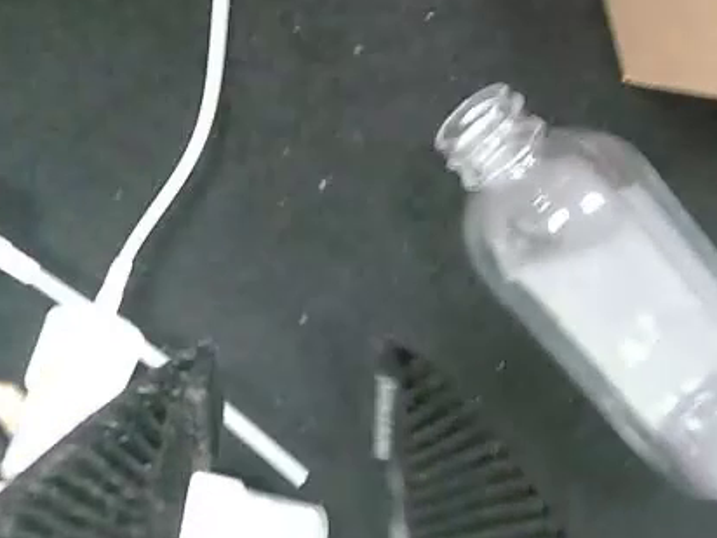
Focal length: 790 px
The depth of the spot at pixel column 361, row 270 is 19.6 centimetres.
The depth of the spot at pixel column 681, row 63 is 16.9 centimetres.
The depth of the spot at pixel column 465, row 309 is 20.6 centimetres.
